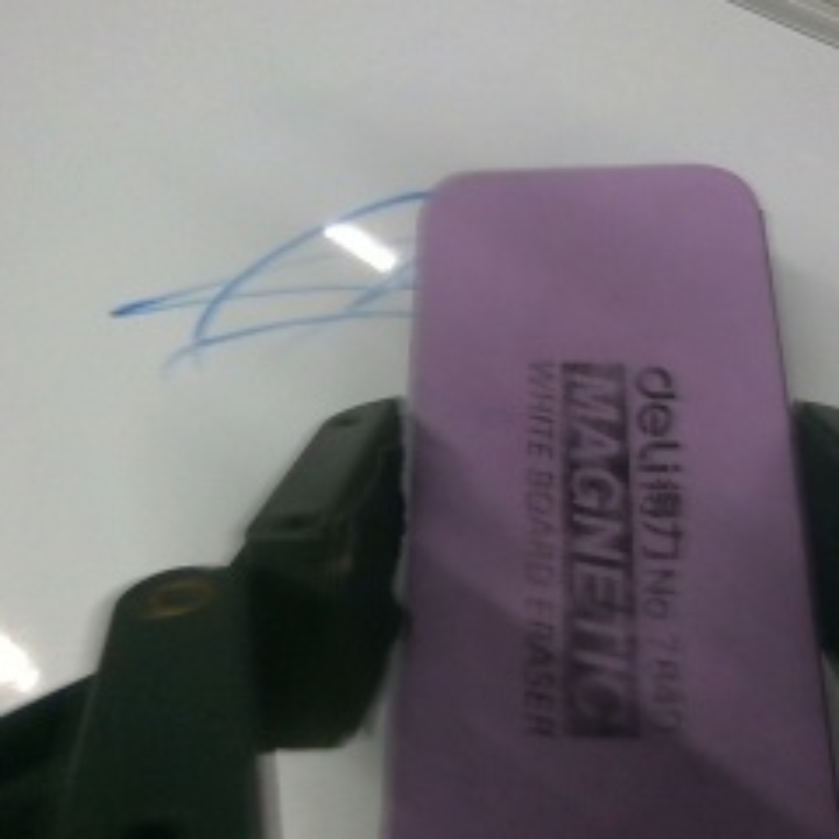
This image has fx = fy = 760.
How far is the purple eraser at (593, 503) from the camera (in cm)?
8.1
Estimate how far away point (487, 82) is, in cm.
15.6
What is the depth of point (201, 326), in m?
0.14
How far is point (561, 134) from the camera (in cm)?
15.0
